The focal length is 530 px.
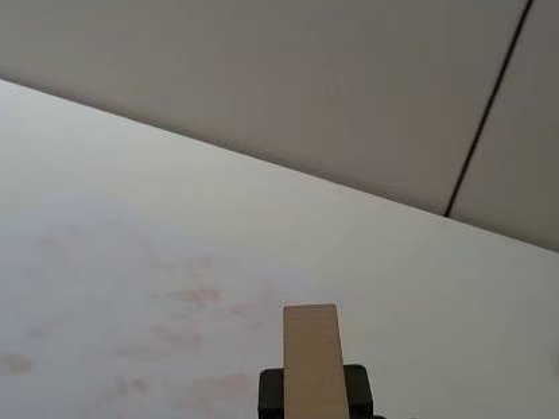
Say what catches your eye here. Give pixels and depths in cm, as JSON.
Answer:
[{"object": "stamp", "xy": [313, 357], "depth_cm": 15.8}]

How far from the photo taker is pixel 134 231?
0.350 meters

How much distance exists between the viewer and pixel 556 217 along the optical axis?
0.437 metres

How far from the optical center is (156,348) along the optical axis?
26.2 centimetres

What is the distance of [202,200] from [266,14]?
6.35 inches

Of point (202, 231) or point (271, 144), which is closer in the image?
point (202, 231)

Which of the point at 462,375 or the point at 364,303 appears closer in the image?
the point at 462,375

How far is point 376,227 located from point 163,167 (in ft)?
0.579

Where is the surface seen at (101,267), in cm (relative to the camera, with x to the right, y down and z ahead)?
(-10.3, 3.4, 30.9)

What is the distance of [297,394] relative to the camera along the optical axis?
0.150 m

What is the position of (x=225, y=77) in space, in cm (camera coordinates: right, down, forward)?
(-4.6, -11.4, 47.1)

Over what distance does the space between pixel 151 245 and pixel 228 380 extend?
11.9 cm

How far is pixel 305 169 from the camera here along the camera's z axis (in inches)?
19.09

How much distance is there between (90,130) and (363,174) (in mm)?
240

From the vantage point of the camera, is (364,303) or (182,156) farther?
(182,156)

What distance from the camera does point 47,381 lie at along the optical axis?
232 millimetres

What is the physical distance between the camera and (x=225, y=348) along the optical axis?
27.0 cm

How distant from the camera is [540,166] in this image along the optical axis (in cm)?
42.4
